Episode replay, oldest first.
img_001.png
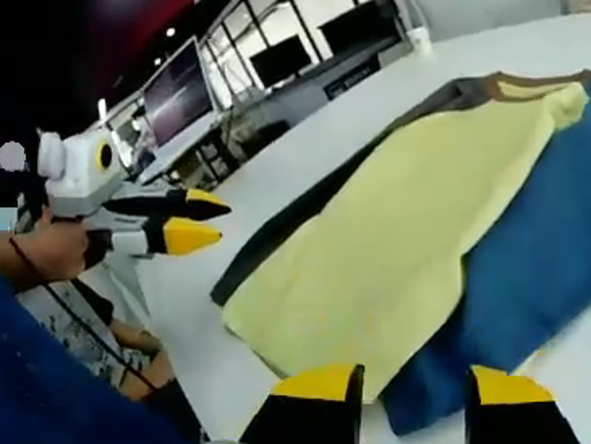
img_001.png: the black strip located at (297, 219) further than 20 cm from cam yes
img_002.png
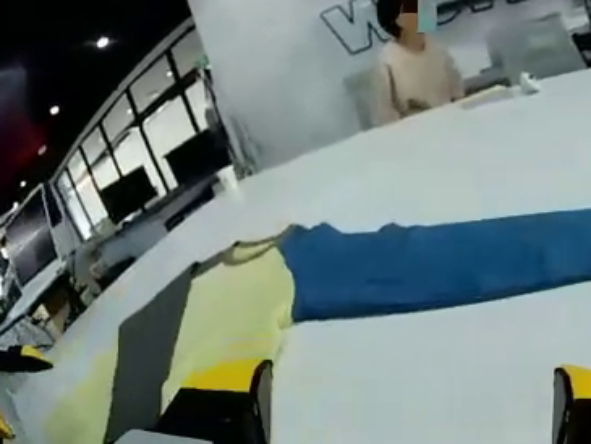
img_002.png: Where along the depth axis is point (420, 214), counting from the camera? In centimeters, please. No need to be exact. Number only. 37
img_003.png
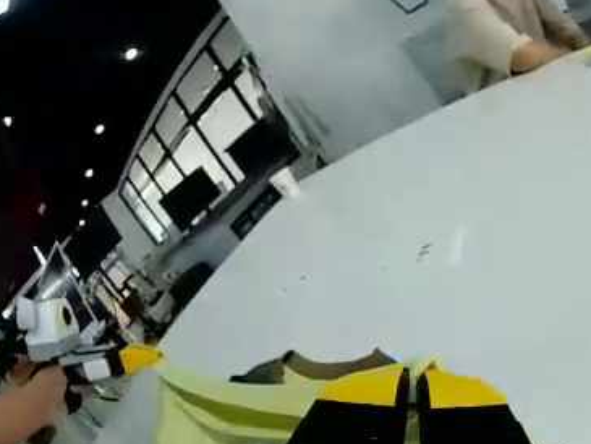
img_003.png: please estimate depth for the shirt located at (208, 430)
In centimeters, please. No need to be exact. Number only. 27
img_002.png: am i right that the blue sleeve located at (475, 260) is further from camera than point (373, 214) no
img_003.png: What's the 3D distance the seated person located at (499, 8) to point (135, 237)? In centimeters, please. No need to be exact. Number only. 646
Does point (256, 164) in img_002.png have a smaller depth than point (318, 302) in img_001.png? no
